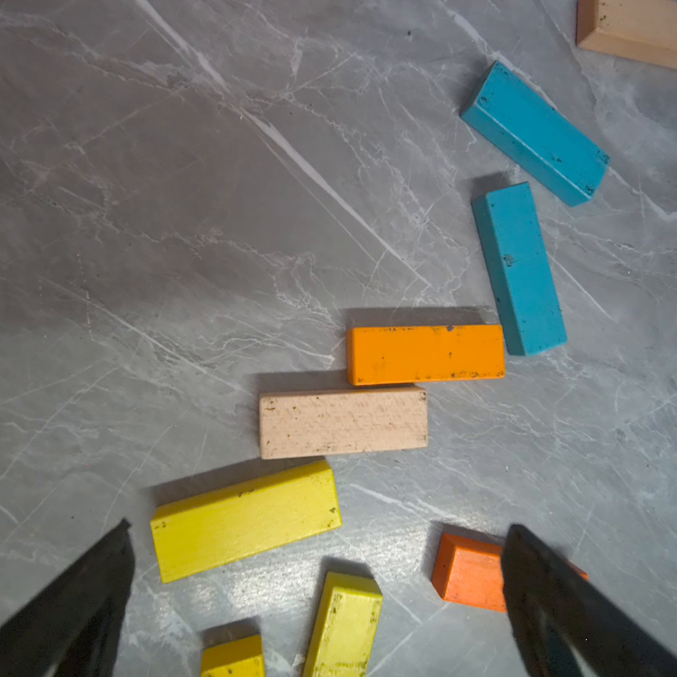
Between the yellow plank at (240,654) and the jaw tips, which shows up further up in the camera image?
The jaw tips are further up in the camera image.

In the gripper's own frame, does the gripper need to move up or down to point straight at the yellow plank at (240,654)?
In the gripper's frame, pointing straight at the yellow plank at (240,654) requires the gripper to move down.

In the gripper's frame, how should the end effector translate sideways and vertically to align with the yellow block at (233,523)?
It's 4 cm to the left and 7 cm down.

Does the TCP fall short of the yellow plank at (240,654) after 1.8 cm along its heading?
Yes

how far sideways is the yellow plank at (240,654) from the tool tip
4 cm to the left, roughly.

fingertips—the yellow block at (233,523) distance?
Approximately 10 cm.

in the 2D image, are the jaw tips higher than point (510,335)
No.

